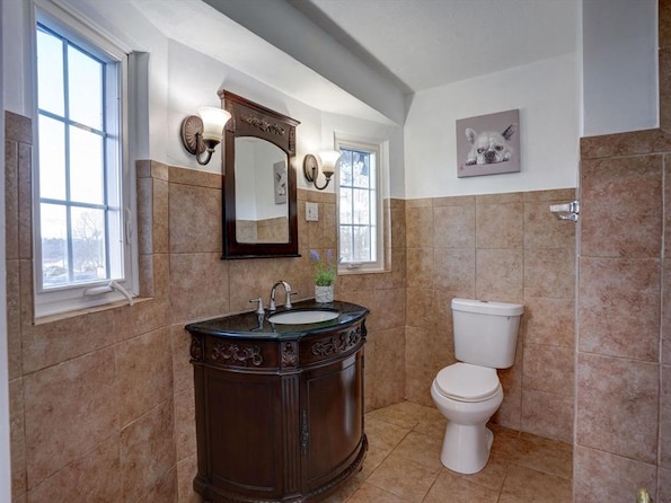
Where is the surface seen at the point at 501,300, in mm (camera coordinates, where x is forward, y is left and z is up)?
(2385, -1139, -336)

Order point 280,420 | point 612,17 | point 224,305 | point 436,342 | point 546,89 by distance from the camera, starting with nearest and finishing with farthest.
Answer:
point 612,17 → point 280,420 → point 224,305 → point 546,89 → point 436,342

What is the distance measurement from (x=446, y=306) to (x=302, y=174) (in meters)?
1.42

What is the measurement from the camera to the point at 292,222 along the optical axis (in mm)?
2156

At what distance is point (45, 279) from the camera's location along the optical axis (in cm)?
115

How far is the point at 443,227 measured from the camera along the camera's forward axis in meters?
2.61

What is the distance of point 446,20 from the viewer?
1817 mm

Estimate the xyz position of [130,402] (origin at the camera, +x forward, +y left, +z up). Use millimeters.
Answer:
(1399, 815, -598)

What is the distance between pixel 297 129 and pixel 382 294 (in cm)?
133

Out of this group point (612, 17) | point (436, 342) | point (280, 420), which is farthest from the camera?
point (436, 342)

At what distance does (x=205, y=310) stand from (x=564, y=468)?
218 cm

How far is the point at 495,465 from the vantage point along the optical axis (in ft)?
6.65

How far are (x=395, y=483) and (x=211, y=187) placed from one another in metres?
1.83

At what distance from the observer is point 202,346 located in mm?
1619

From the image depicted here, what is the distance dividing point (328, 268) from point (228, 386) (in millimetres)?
1007

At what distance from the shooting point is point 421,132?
2691 mm

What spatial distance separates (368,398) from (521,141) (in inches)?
82.7

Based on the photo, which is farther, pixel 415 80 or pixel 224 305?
pixel 415 80

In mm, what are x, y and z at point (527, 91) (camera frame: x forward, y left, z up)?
(2293, -1268, 1055)

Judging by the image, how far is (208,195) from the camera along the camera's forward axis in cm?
174

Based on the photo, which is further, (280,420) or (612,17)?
(280,420)

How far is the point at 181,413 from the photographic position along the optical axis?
1.63 meters

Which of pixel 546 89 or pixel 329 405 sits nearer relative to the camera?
pixel 329 405
